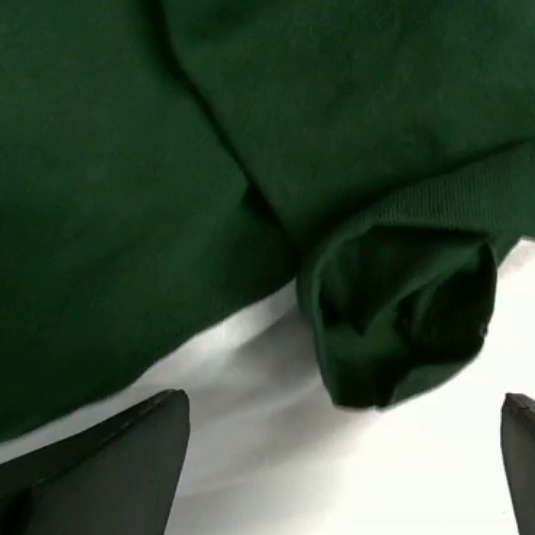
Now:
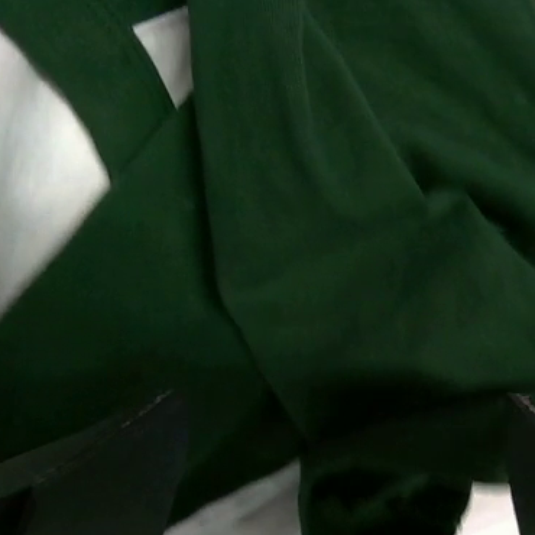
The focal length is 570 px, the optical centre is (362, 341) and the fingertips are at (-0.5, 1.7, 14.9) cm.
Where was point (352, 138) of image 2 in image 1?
out of view
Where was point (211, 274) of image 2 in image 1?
[160, 19]
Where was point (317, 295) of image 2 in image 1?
[299, 42]
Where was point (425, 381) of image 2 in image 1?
[441, 138]
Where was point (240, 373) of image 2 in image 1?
[214, 160]
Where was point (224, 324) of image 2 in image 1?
[185, 96]
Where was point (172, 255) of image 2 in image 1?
out of view
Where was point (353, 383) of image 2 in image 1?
[354, 155]
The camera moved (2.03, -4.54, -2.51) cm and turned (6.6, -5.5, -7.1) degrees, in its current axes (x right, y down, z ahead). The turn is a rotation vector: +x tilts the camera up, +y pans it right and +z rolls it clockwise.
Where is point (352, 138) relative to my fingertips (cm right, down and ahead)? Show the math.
Match in image 1: out of view, so can't triangulate
Depth ≈ 15.9 cm
Right of the camera = (x − centre x) × depth / focal length = (352 − 362) × 15.9 / 570 = -0.3 cm
Down from the camera = (y − centre y) × depth / focal length = (138 − 341) × 15.9 / 570 = -5.7 cm
From the fingertips = (right, down, depth) − fingertips = (-0.3, -5.7, 15.9) − (-0.5, 1.7, 14.9) = (0.2, -7.4, 1.0) cm
If I closed now, would that point be between the fingertips? no
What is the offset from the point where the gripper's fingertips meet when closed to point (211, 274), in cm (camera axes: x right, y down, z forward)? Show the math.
Match in image 1: (160, 19)
Lens distortion: small
With the camera's turn undone = (160, 19) rotated by (-6.6, 5.5, 7.1) degrees = (263, 90)
Disparity in y = 90 − 274 = -184 px
Pixels from centre = 90 − 341 = -251 px
Depth = (focal length × move down − pixels from centre × move ahead) / disparity = (570 × (-4.54) − (-251) × (-2.51)) / (-184) = (-2587.8 − 630.01) / (-184) = -3217.81 / (-184) = 17.5 cm
Right of the camera = (x − centre x) × depth / focal length = (211 − 362) × 17.5 / 570 = -4.6 cm
Down from the camera = (y − centre y) × depth / focal length = (274 − 341) × 17.5 / 570 = -2.1 cm
From the fingertips = (right, down, depth) − fingertips = (-4.6, -2.1, 17.5) − (-0.5, 1.7, 14.9) = (-4.1, -3.8, 2.6) cm
If I closed now, would that point be between the fingertips? no
